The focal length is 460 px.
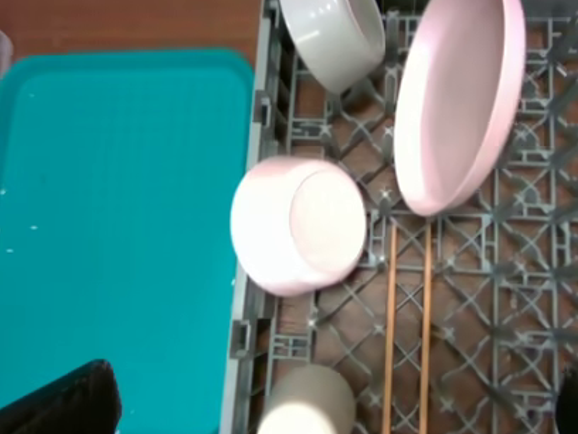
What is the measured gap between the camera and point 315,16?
352 millimetres

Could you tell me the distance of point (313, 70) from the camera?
373 millimetres

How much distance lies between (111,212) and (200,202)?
0.099 metres

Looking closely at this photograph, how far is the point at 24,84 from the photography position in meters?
0.554

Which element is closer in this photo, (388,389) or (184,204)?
(388,389)

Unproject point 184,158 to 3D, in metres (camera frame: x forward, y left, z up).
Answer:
(0.502, 0.109, 0.062)

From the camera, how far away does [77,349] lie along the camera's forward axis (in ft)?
1.594

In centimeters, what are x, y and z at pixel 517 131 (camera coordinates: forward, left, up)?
(41.3, -21.6, 8.1)

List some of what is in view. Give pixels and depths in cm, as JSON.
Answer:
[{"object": "chopsticks", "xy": [425, 348], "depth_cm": 40.6}]

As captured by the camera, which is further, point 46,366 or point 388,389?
point 46,366

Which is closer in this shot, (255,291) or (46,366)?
(255,291)

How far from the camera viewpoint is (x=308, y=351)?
428 millimetres

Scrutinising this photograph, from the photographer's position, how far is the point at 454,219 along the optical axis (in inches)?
16.63

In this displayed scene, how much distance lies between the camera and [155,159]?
0.509m

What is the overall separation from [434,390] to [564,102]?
29.0cm

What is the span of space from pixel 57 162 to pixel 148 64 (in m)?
0.147

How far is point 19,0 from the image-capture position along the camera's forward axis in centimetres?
58.7

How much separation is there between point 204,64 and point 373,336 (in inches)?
13.34
